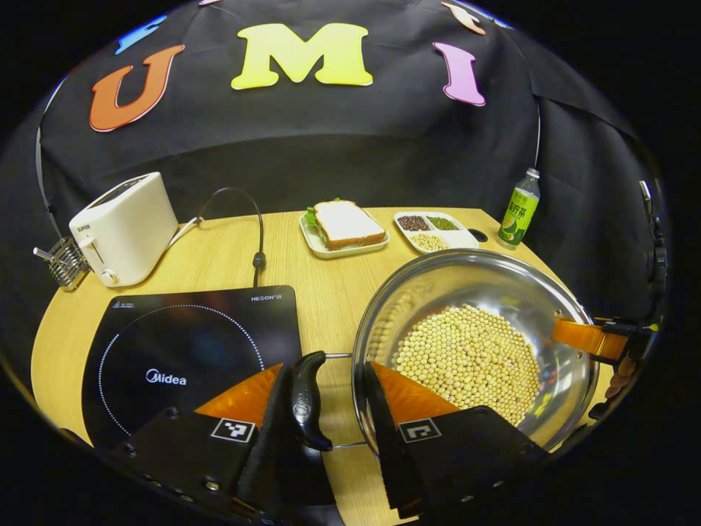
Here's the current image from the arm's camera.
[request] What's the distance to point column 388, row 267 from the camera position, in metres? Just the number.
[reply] 0.377
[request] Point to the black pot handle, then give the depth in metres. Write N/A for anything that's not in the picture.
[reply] column 304, row 400, 0.099m
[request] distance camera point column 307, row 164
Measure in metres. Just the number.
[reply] 0.538
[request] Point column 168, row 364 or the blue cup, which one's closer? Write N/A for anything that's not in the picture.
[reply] N/A
